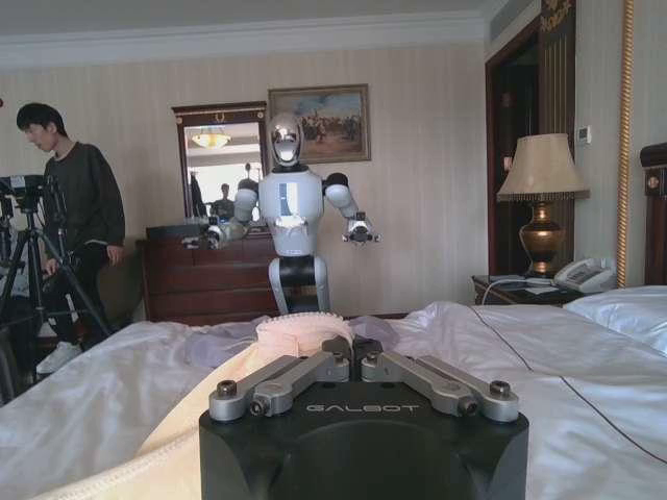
What's the camera's distance to the surface at (470, 249)? In cm, please. Answer in JSON. -> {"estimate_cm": 346}
Calculate the distance from the surface at (470, 249) to the surface at (566, 186). In cm, please. Answer in JSON. -> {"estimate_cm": 154}
I'm trying to figure out how much farther back the surface at (357, 276) is than the surface at (579, 117). Any idea? In cm, please. Answer in JSON. -> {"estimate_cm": 135}
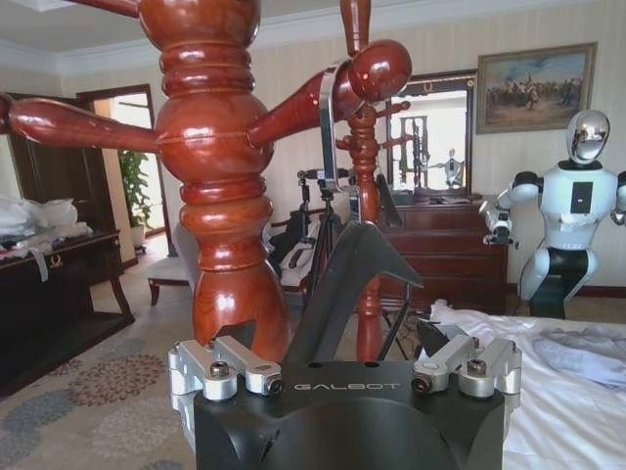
What's the camera's distance to the surface at (102, 83)? In cm, please. Answer in JSON. -> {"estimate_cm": 402}
Calculate the distance from the surface at (456, 210) to the turned red-brown wooden coat stand @ (220, 196). In cm, please. Answer in JSON. -> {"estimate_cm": 293}
I'm trying to figure out how much farther back the surface at (151, 91) is than the surface at (28, 432). Any idea? In cm, please. Answer in JSON. -> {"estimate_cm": 191}
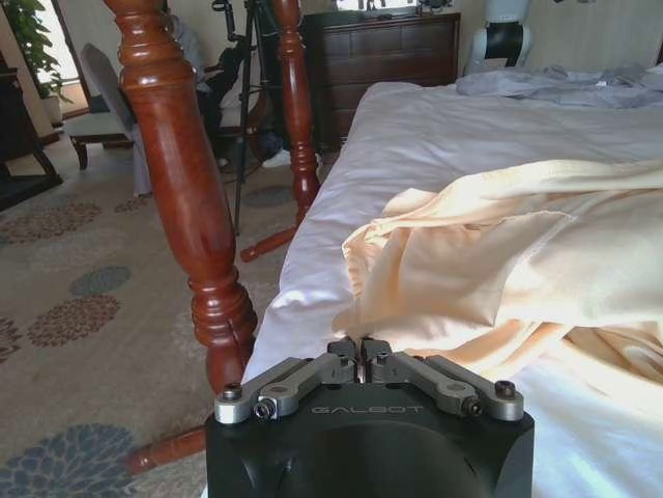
What's the camera's distance to the clothes @ (518, 271)? In cm, please. Answer in JSON. -> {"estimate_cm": 32}
Calculate the distance from the surface at (18, 204) to the clothes @ (518, 271). In cm, please. Answer in JSON. -> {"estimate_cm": 331}
I'm trying to figure out how much farther back the surface at (232, 122) is than the surface at (300, 195). Any idea? In cm, please. Answer in JSON. -> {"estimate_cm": 158}
